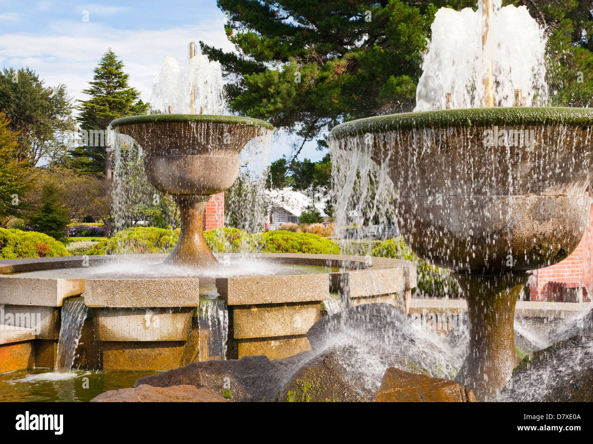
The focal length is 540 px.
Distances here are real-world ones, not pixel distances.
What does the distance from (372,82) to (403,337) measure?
47.9ft

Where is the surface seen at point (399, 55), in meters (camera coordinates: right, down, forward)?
(3.14, -5.08, 16.49)

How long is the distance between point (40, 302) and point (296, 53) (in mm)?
15128

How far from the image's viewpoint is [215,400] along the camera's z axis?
2.83 metres

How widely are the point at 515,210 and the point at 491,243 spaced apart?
22 centimetres

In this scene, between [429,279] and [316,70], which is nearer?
[429,279]

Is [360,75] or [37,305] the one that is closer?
[37,305]

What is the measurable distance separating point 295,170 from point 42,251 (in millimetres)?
11175

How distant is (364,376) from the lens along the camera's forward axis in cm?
305

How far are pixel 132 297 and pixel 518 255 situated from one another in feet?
10.6

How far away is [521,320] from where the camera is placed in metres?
5.61

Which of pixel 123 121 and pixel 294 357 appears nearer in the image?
pixel 294 357

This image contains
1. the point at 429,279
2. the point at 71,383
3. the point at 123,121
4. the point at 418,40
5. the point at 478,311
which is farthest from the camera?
the point at 418,40

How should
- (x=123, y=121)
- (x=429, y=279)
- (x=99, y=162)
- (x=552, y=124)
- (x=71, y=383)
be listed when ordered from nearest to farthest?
(x=552, y=124)
(x=71, y=383)
(x=123, y=121)
(x=429, y=279)
(x=99, y=162)

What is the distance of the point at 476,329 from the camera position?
10.9 ft

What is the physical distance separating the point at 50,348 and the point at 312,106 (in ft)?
48.8

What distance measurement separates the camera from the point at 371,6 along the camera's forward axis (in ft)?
60.2

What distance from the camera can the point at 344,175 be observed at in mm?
3979

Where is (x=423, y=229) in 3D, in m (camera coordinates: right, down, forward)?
(0.75, 0.04, 3.18)

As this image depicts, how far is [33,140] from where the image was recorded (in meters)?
40.7

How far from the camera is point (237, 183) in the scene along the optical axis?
73.9ft

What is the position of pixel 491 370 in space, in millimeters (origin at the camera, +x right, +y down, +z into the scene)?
(1172, 891, 3246)

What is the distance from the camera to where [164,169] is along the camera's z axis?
260 inches
